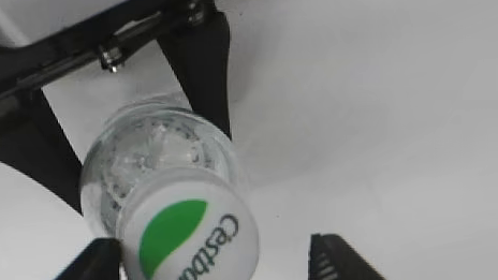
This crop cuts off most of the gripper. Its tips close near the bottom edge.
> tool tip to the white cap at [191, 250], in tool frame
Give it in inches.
Left: 0.2 inches, up: 0.4 inches, back: 0.2 inches
